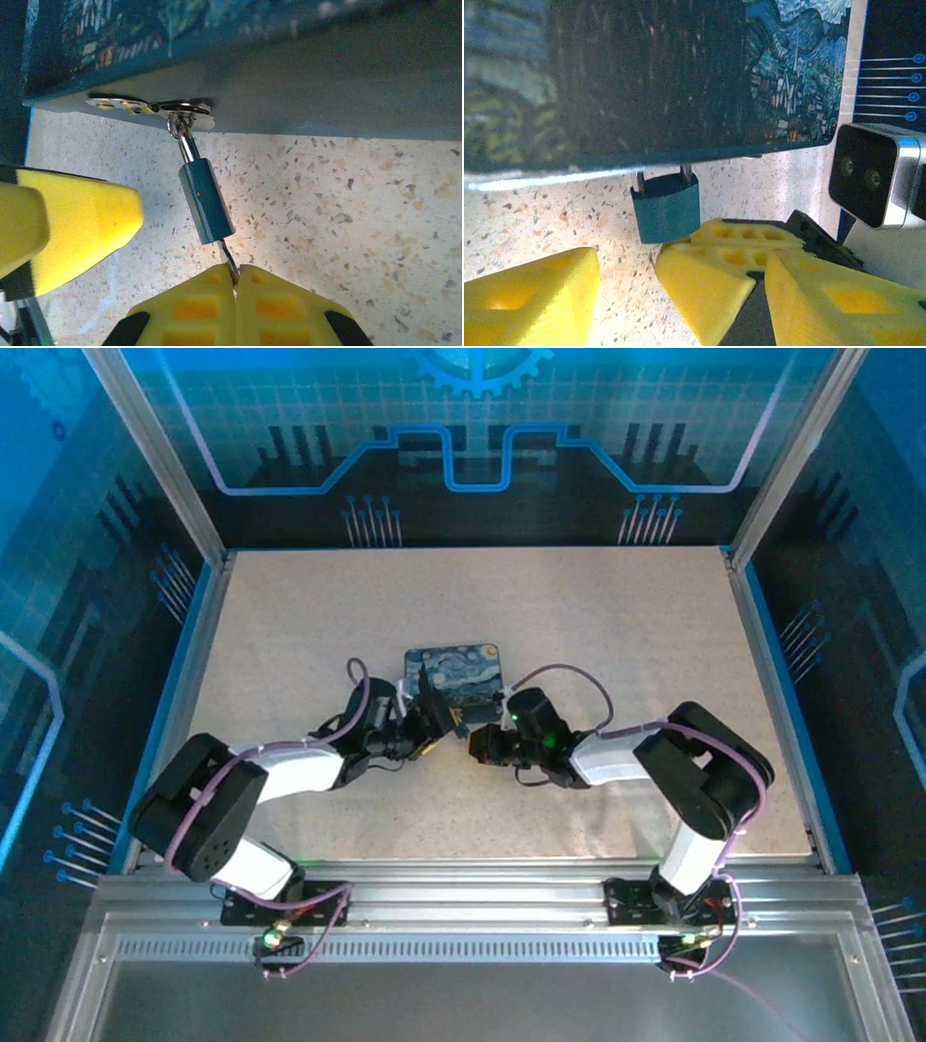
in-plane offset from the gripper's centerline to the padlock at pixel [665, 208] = left 0.6 cm, up 0.1 cm
